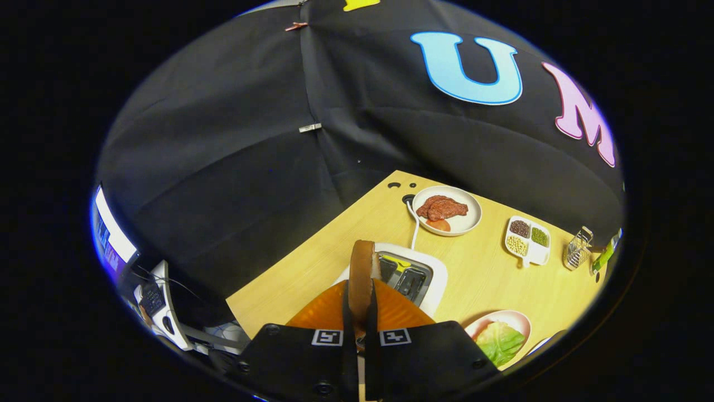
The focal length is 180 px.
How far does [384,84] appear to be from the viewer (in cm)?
52.6

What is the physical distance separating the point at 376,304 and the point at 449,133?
2.019 ft

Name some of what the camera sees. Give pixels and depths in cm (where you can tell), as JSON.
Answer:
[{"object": "light plate", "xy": [519, 319]}, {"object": "white plate", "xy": [469, 223], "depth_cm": 44.8}, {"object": "small wire rack", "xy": [577, 249]}, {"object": "white toaster", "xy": [432, 279], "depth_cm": 18.7}]

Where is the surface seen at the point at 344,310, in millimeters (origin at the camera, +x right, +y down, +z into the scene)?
(-11, 69, 92)

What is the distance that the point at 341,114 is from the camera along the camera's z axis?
0.72 m

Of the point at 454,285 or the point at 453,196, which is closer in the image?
the point at 454,285

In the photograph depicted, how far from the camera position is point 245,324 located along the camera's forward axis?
0.26m

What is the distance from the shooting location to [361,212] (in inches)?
22.17

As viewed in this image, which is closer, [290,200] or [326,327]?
[326,327]

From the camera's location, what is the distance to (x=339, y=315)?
8.6cm

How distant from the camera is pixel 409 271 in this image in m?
0.20

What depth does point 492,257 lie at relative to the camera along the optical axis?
1.152 feet

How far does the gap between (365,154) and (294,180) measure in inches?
13.91

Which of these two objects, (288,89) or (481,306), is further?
(288,89)

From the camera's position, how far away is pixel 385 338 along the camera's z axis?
0.06m

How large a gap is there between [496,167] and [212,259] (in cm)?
118.2

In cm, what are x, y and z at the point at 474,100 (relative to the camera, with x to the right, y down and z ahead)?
(33.5, -37.3, 37.7)

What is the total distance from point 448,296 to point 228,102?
0.95m
